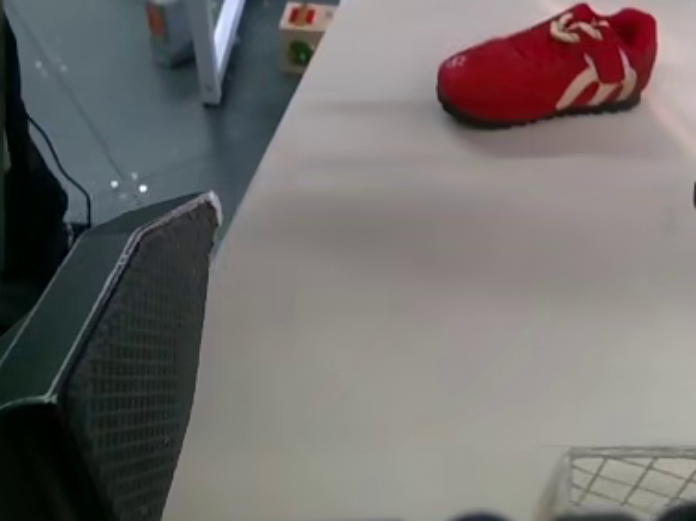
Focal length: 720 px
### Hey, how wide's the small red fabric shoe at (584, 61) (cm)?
6.6

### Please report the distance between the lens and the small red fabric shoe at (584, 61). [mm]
479

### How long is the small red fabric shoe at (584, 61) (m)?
0.152

